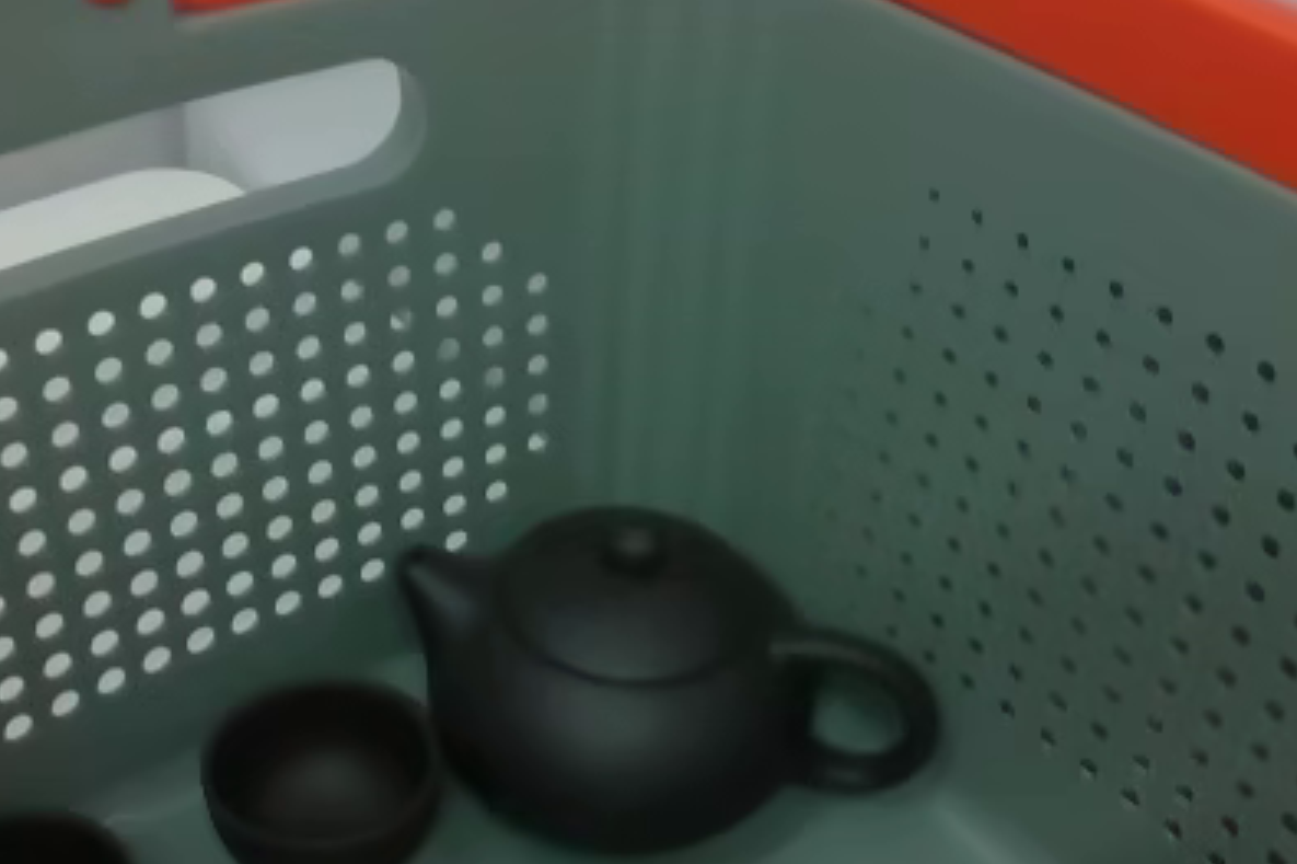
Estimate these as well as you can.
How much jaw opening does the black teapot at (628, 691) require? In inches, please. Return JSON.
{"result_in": 3}
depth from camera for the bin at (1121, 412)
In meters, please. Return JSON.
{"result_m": 0.36}
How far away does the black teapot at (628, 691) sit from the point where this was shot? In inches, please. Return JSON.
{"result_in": 16}
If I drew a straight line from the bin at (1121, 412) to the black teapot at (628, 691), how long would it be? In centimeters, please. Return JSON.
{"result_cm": 11}
